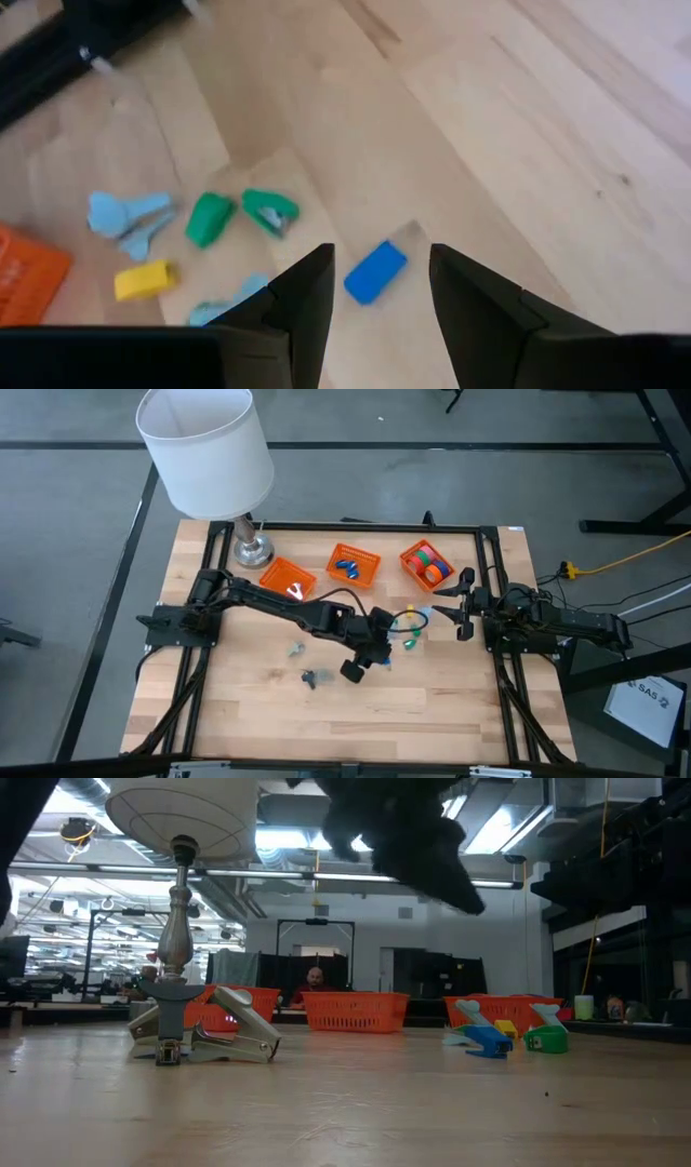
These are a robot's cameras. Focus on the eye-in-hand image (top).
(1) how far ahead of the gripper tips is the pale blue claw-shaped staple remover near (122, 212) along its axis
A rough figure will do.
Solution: I'd say 12 centimeters.
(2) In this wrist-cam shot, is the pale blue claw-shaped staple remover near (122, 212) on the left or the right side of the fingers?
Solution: Pretty sure it's left.
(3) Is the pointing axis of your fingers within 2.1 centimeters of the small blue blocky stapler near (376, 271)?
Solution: No.
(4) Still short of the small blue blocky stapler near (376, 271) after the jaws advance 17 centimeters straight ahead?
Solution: No.
